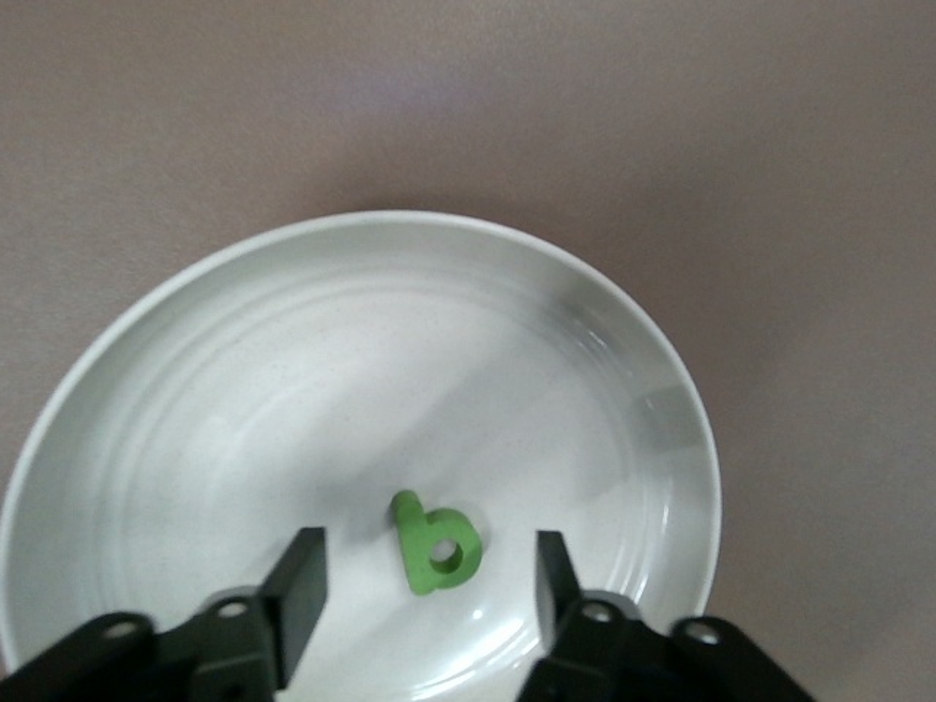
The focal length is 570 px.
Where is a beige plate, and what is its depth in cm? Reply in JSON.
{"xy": [293, 366], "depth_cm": 16.1}
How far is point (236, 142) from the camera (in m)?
0.151
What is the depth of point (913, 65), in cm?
19.2
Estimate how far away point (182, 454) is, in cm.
15.9
